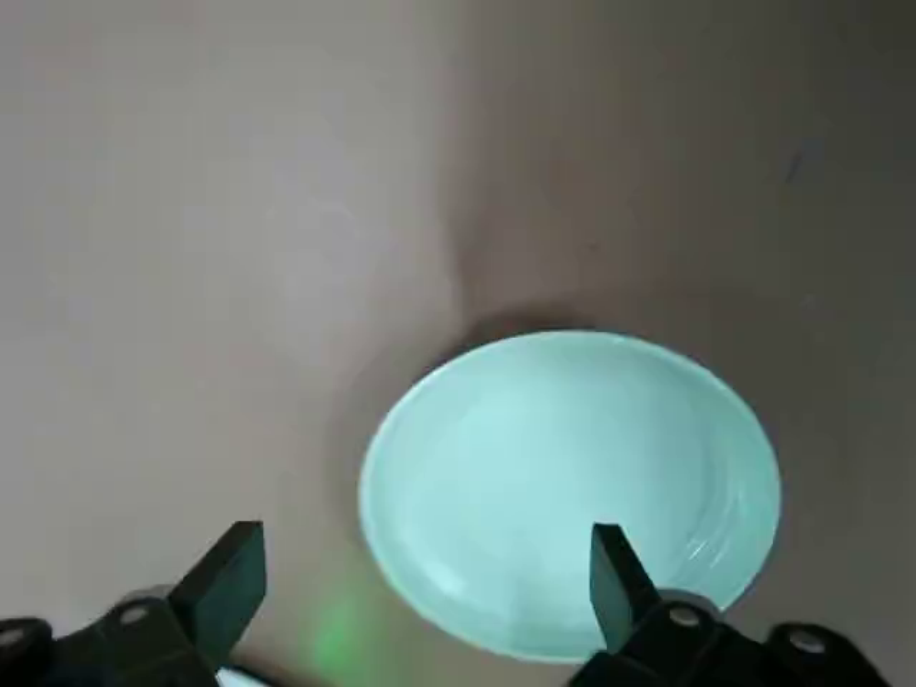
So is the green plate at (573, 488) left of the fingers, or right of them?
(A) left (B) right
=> B
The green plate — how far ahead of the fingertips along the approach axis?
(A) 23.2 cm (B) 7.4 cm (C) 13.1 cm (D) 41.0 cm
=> C
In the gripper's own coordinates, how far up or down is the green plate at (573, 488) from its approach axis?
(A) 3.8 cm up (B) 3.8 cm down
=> B
